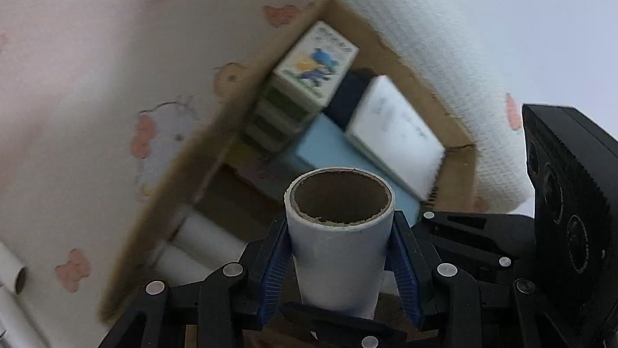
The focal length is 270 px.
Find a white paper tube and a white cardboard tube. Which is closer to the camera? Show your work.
White paper tube: pixel (340, 210), depth ≈ 12.7 cm
White cardboard tube: pixel (207, 242), depth ≈ 24.2 cm
Depths: 12.7 < 24.2
Closer: white paper tube
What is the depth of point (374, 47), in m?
0.248
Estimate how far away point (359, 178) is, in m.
0.118
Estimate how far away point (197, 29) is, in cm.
28.7
